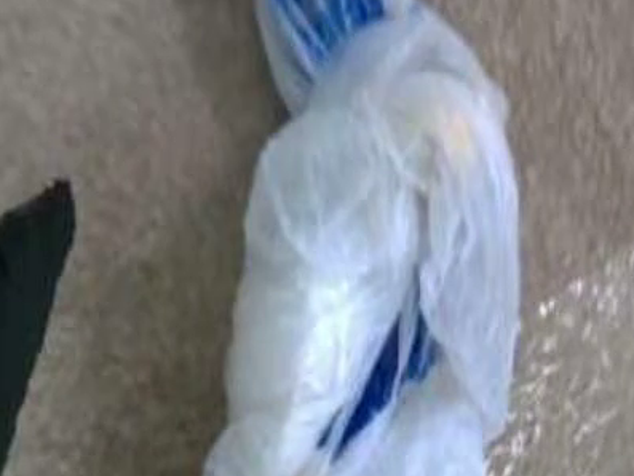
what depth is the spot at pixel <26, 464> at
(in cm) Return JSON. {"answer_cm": 16.0}
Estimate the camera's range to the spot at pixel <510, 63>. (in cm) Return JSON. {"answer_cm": 17.7}
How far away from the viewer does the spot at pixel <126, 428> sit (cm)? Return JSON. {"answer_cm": 16.2}
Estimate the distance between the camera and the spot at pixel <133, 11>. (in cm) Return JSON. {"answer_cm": 16.7}
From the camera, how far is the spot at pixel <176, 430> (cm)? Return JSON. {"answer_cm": 16.4}
